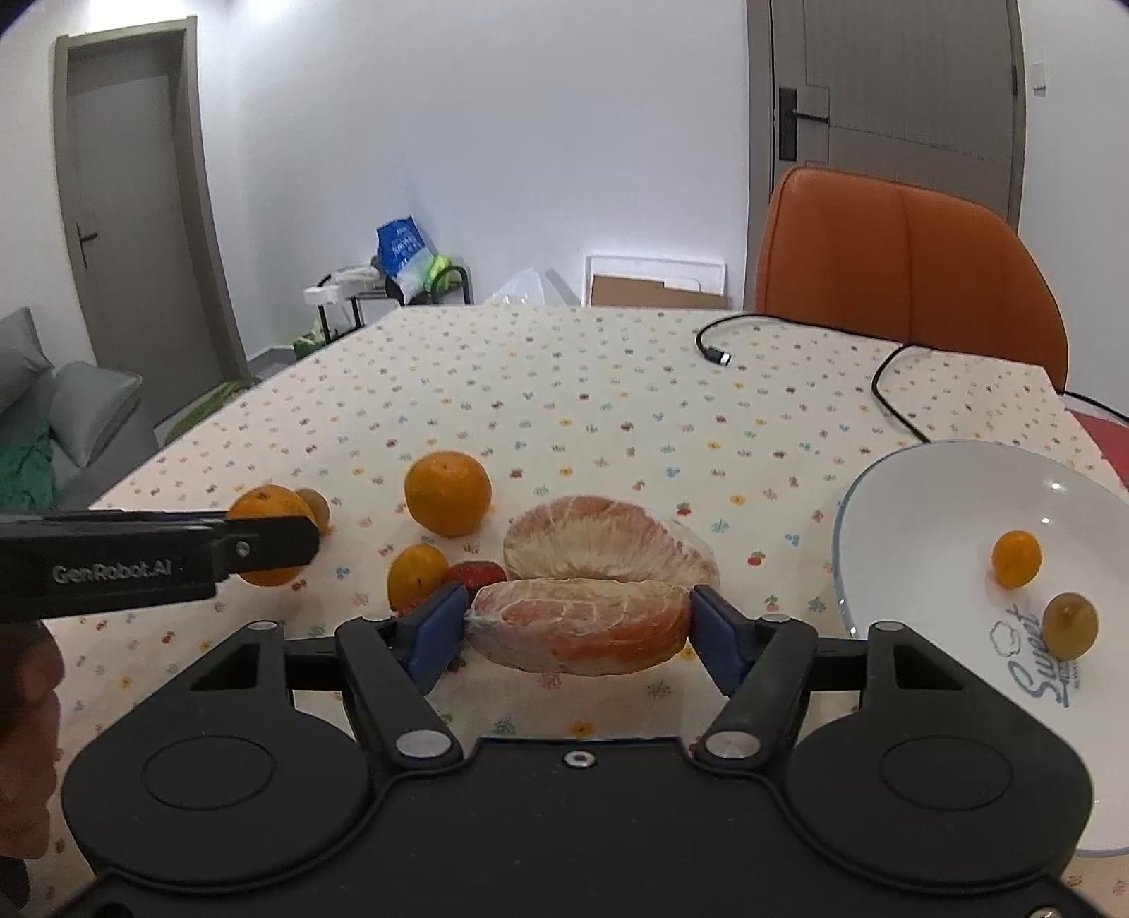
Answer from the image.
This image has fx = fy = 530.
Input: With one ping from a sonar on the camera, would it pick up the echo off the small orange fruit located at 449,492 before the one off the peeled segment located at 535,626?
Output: no
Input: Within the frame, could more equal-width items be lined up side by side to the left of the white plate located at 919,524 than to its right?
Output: yes
